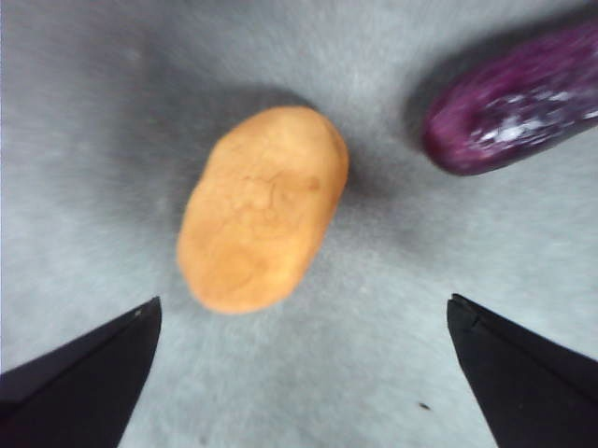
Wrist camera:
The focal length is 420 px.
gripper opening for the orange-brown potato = 2 in.
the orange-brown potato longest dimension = 3 in.
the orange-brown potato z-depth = 6 in.
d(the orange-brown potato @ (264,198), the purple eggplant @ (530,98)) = 4 in.
